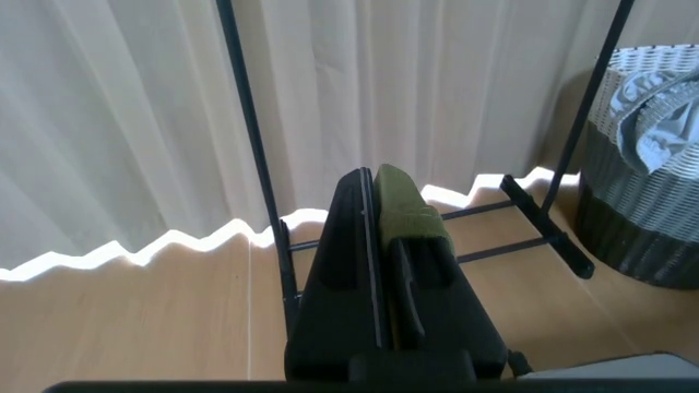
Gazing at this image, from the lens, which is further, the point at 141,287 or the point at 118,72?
the point at 141,287

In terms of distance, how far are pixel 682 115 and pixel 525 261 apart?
18.75 inches

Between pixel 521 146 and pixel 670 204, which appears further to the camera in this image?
pixel 521 146

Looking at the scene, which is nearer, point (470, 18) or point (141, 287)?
point (470, 18)

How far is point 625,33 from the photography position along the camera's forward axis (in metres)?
0.900

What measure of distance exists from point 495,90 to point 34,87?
1.060 m

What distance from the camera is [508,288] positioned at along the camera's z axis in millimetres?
914

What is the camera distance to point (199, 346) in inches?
34.11

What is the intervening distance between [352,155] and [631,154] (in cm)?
59.5

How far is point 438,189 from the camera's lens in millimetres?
1184

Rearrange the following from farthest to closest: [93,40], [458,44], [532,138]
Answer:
[532,138], [458,44], [93,40]

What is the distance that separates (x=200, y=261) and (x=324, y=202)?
1.340ft

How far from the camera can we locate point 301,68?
85.5cm

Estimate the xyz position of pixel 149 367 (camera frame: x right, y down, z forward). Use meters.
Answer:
(-0.460, 0.404, 0.837)

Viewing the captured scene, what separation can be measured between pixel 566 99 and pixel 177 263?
1229 mm

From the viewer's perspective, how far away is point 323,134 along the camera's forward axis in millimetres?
952

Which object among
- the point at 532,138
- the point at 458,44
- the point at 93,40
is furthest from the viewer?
the point at 532,138

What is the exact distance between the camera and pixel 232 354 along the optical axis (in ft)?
2.771

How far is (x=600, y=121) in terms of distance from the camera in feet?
2.760

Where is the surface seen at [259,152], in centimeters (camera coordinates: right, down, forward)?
(-17.2, -8.6, 72.2)

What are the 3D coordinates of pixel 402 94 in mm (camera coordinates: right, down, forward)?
(143, -255, 910)

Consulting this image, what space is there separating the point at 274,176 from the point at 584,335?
2.818ft

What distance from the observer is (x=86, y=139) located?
837mm
